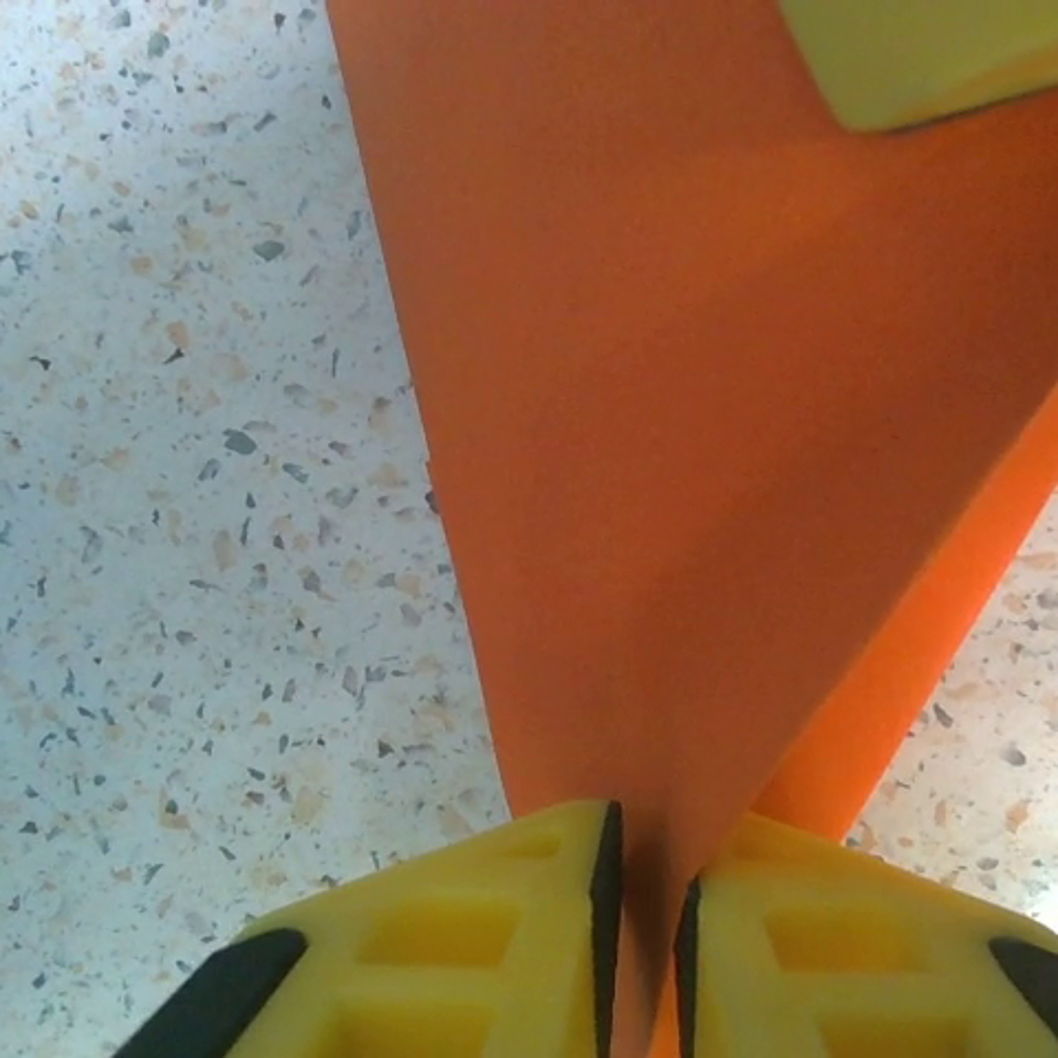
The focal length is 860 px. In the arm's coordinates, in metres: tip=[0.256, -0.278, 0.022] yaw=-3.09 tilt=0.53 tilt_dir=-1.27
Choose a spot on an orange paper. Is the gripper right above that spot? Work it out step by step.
Orange paper: at (735, 342)
Where the gripper would land: (646, 843)
Gap right in the image ≈ 0.010 m
Gap up in the image ≈ 0.055 m
Image right, in the arm's axes = (cos(yaw), sin(yaw)) = (cos(-3.09), sin(-3.09)) = (-0.999, -0.052)
Image up, in the arm's axes = (-sin(yaw), cos(yaw)) = (0.052, -0.999)
Move = gap right × image right + gap up × image up = 0.010 × (-0.999, -0.052) + 0.055 × (0.052, -0.999) = (-0.007, -0.055) m
New position = tip + move = (0.256, -0.278) + (-0.007, -0.055) = (0.249, -0.333) m
Length of the move = √((-0.007)² + (-0.055)²) = 0.055 m
Lined up (within 0.02 m)? 0.055 ≥ 0.02, so no
